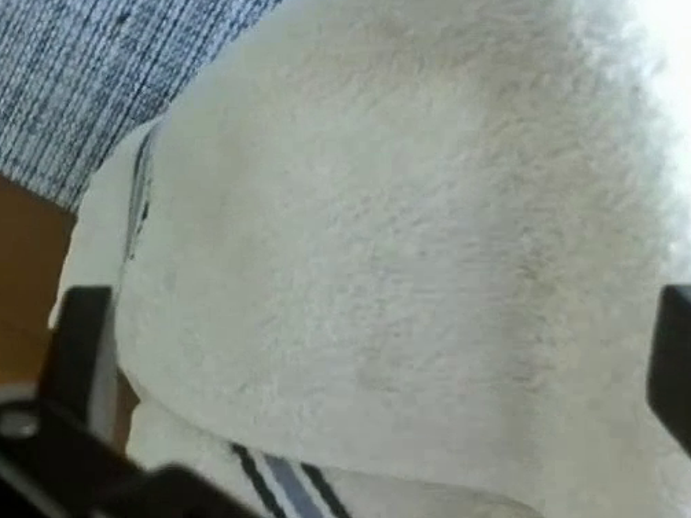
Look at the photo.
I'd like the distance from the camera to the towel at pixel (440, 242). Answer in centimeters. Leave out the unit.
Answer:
21.5
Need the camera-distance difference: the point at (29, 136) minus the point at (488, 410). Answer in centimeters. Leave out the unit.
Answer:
12.2
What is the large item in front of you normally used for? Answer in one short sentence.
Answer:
It is normally used for drying things off.
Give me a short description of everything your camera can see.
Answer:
A folded cream-white towel with dark and blue-grey stripes fills most of the view, with bright light at the upper right. Behind it are a woven blue-grey textile and a brown surface. Black parts of my gripper show at the lower left and right edges.
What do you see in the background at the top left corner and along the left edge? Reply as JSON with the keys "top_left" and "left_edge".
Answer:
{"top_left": "blue-grey and white woven fabric", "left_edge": "plain brown surface"}
